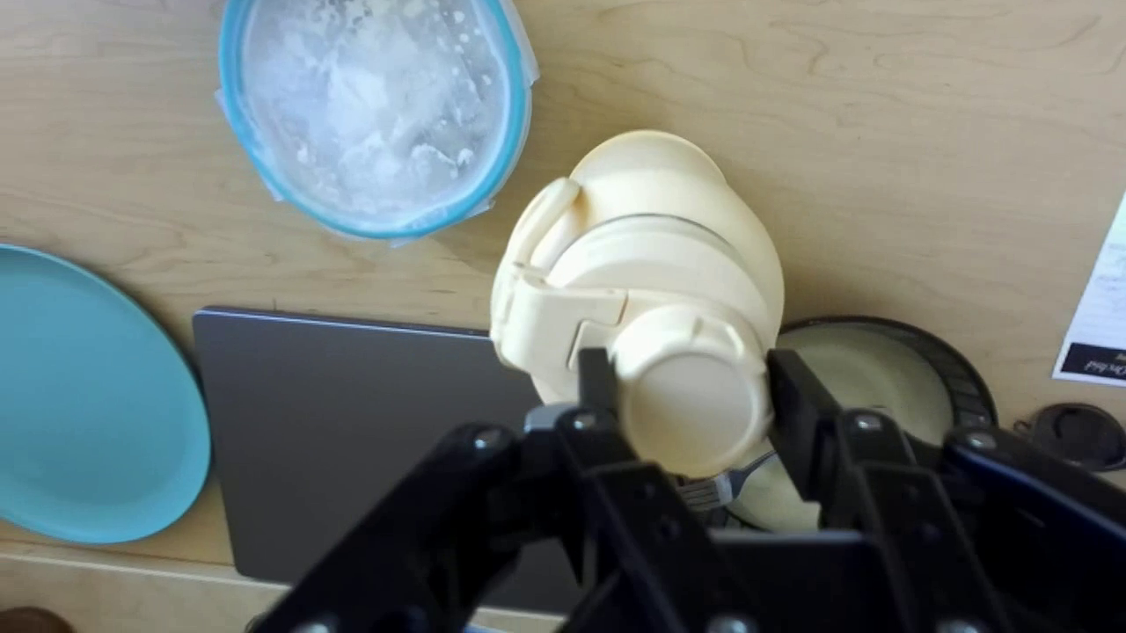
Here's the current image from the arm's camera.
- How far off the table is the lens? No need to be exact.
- 426 mm
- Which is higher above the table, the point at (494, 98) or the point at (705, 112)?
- the point at (494, 98)
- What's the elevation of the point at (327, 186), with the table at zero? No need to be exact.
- 74 mm
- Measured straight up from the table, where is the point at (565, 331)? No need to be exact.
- 264 mm
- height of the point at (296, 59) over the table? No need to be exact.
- 75 mm
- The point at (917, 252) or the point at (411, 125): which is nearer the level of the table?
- the point at (917, 252)
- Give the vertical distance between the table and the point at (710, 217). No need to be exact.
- 233 mm
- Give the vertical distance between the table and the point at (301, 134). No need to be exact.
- 73 mm
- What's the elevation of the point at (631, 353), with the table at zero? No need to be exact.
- 277 mm
